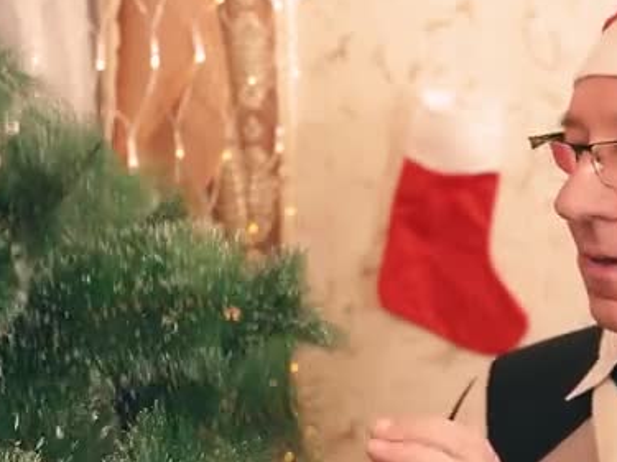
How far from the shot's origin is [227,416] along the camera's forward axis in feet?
2.83

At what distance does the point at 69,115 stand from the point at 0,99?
11 cm

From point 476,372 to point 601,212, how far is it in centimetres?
79

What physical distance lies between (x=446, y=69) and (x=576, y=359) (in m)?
0.64

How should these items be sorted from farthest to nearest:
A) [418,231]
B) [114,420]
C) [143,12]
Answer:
[418,231], [143,12], [114,420]

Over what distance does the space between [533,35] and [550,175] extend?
0.66ft

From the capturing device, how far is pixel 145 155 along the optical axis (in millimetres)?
1451

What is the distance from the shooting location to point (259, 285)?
88 cm

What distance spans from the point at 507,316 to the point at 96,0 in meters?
0.72

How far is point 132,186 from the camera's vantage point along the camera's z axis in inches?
34.9

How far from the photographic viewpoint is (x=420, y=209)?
5.48 ft

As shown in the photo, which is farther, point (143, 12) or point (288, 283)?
point (143, 12)

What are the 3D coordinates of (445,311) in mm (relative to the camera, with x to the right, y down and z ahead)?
(201, 119, 1678)

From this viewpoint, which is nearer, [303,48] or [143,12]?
[143,12]

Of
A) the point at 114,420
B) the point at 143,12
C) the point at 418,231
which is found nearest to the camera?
the point at 114,420

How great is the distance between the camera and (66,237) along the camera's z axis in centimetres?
82

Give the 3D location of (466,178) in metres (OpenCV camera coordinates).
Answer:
(0.23, -0.08, 1.63)

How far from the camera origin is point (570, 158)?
1006 mm

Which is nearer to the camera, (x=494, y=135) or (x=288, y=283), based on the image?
(x=288, y=283)

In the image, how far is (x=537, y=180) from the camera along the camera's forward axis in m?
1.64

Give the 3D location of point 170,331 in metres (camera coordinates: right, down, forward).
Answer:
(-0.10, 0.07, 0.84)

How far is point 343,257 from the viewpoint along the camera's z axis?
1.74 meters

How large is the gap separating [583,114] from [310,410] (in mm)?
425
